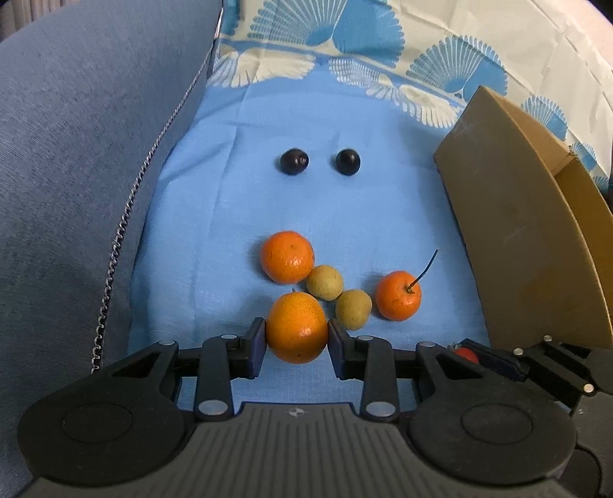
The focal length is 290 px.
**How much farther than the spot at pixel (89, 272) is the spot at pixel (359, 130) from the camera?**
21.1 centimetres

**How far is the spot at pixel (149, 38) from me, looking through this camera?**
15.1 centimetres

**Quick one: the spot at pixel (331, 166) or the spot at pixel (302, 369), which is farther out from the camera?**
the spot at pixel (331, 166)

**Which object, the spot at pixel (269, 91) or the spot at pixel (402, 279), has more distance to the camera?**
the spot at pixel (269, 91)

